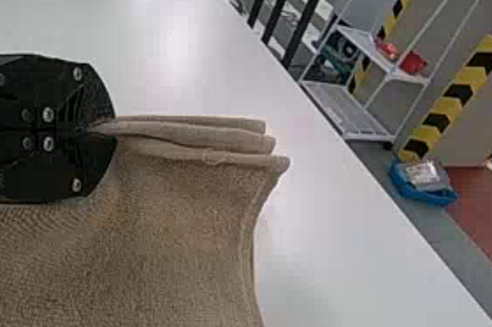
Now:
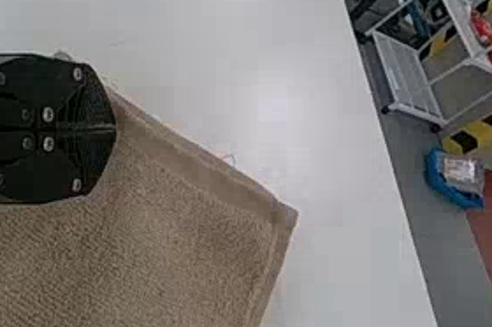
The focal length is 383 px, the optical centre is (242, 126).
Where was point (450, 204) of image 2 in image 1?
[429, 207]
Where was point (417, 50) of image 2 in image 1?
[345, 85]
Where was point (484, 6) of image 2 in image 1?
[382, 33]
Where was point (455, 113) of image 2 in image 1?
[398, 126]
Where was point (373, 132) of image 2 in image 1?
[315, 115]
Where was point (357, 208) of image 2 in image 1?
[322, 165]
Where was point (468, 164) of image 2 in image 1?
[427, 165]
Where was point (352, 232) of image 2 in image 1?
[324, 182]
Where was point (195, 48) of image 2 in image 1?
[151, 86]
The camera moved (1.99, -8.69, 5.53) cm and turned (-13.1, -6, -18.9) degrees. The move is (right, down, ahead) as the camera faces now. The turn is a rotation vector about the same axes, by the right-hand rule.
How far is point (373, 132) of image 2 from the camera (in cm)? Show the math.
Same point in image 1: (315, 115)
Lens distortion: small
Corrected for the turn = (315, 115) rotated by (13.1, 6, 18.9) degrees = (374, 58)
Disparity in y = 58 - 132 = -74 px
Pixels from centre = 58 - 126 = -68 px
Depth = (focal length * move down - pixels from centre * move ahead) / disparity = (383 * (-8.69) - (-68) * 5.53) / (-74) = (-3328.27 - (-376.04)) / (-74) = -2952.23 / (-74) = 39.9 cm
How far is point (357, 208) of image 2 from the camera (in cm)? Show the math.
Same point in image 1: (322, 165)
Lens distortion: small
Corrected for the turn = (322, 165) rotated by (13.1, 6, 18.9) degrees = (361, 110)
Disparity in y = 110 - 208 = -98 px
Pixels from centre = 110 - 126 = -16 px
Depth = (focal length * move down - pixels from centre * move ahead) / disparity = (383 * (-8.69) - (-16) * 5.53) / (-98) = (-3328.27 - (-88.48)) / (-98) = -3239.79 / (-98) = 33.1 cm
